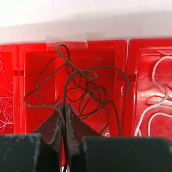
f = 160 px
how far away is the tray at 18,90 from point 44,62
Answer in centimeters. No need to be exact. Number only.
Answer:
5
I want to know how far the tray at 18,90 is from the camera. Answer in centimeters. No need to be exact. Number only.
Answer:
18
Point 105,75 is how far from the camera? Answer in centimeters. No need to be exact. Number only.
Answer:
23
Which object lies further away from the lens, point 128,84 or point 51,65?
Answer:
point 51,65
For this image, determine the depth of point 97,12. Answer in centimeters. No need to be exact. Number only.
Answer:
22
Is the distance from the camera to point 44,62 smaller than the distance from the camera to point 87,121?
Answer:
yes
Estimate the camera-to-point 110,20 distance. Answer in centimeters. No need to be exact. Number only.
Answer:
22
